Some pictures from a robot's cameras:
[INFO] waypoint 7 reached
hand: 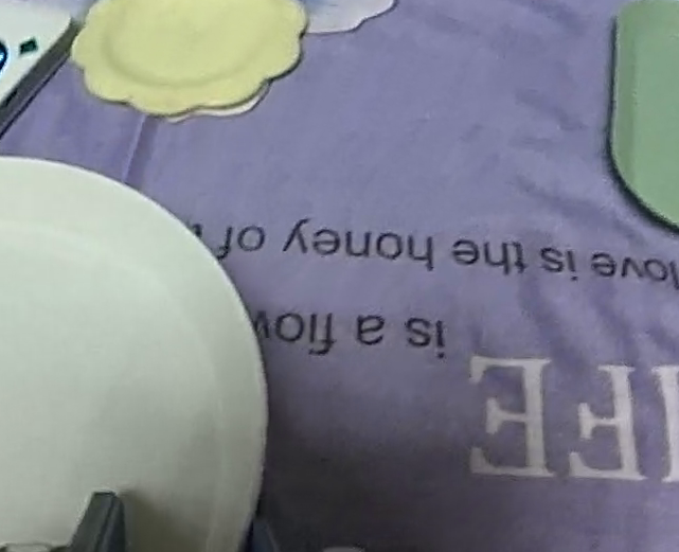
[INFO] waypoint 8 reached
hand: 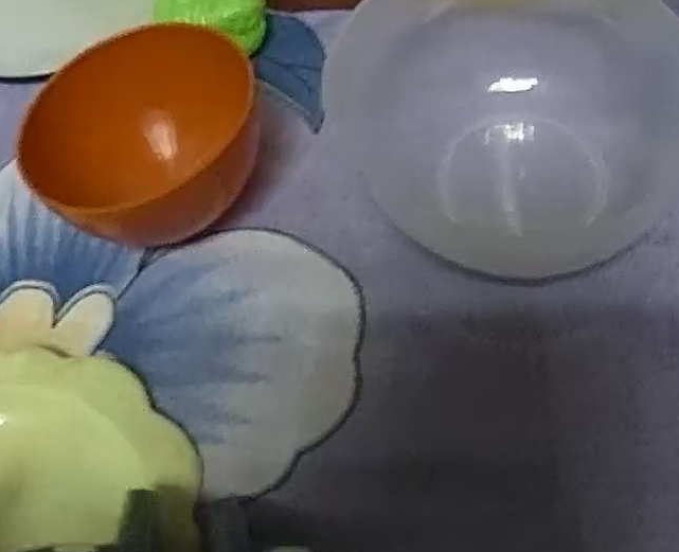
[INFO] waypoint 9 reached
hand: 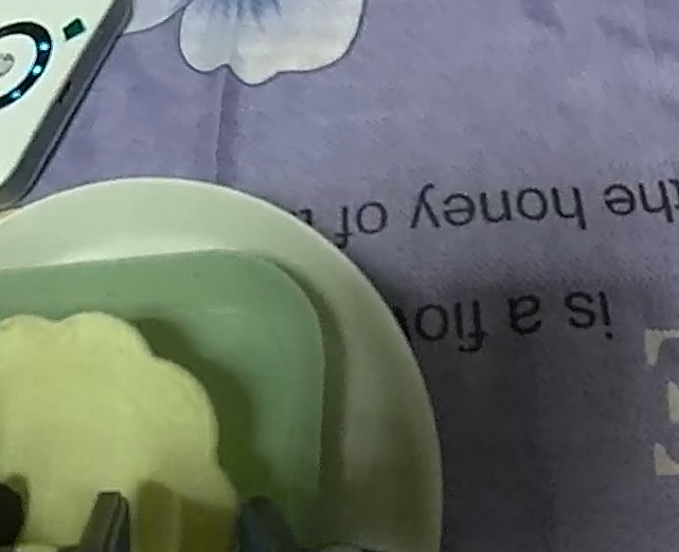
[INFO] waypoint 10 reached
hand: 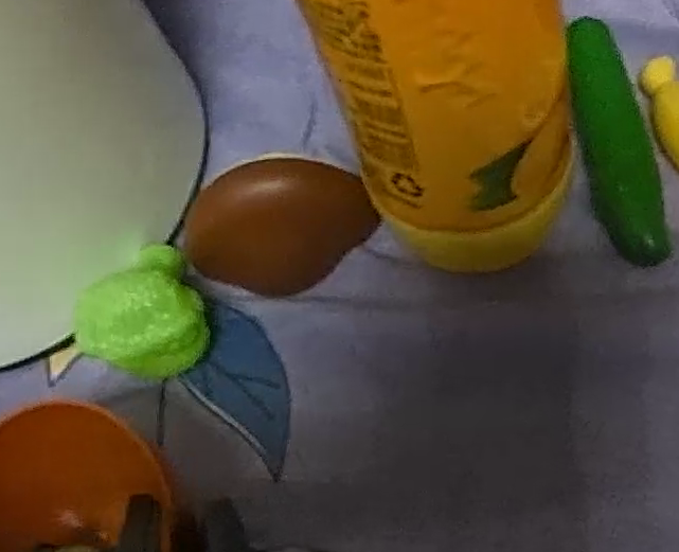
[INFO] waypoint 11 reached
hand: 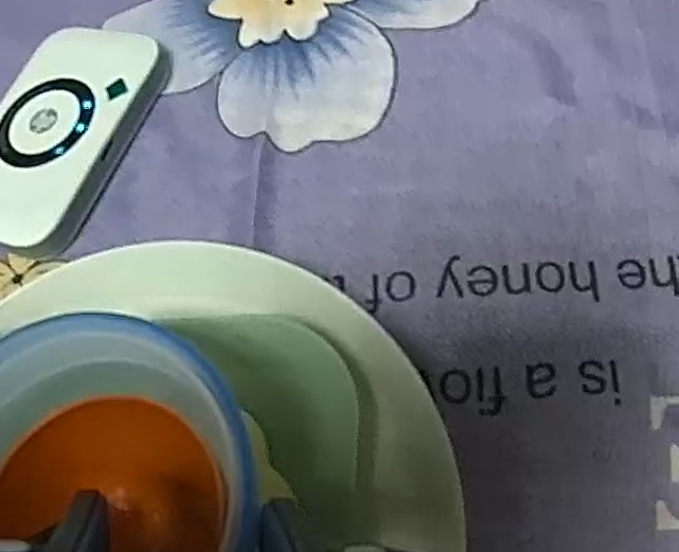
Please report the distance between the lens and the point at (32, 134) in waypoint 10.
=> 0.181 metres
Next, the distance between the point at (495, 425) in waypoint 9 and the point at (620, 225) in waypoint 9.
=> 0.067 metres
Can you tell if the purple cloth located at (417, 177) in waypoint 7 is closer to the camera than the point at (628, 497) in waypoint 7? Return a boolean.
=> false
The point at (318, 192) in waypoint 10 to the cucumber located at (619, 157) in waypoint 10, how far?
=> 0.080 metres
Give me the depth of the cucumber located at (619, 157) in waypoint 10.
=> 0.196 metres
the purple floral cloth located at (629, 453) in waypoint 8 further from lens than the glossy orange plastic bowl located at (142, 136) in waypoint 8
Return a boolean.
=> false
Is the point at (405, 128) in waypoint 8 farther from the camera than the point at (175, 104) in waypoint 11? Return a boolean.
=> false
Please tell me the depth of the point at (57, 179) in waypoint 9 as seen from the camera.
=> 0.258 metres
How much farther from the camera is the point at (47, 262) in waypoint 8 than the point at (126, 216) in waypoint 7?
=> 0.029 metres
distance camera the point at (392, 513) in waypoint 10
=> 0.178 metres
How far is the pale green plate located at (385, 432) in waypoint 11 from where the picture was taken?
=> 0.203 metres
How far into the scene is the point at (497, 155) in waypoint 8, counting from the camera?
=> 0.209 metres
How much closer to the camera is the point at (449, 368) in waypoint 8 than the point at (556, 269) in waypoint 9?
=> 0.029 metres
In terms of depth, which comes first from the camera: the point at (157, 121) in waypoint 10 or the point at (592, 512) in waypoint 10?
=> the point at (592, 512) in waypoint 10
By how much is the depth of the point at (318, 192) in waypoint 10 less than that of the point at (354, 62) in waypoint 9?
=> 0.049 metres
